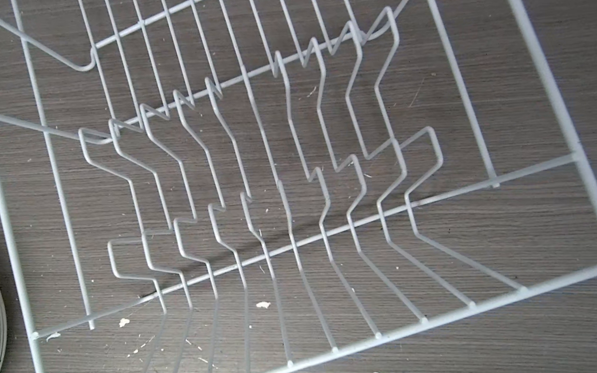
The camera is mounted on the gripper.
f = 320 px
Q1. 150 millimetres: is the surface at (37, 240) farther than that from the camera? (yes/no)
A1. Yes.

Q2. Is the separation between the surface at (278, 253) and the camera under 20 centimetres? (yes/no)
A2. No.

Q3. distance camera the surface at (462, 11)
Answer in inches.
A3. Depth: 12.8 inches.

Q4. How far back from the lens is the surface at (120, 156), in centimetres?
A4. 30.1 centimetres.

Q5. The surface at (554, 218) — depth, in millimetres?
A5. I'd say 304 millimetres.

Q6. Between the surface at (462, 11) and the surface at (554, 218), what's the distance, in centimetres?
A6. ~18.4 centimetres

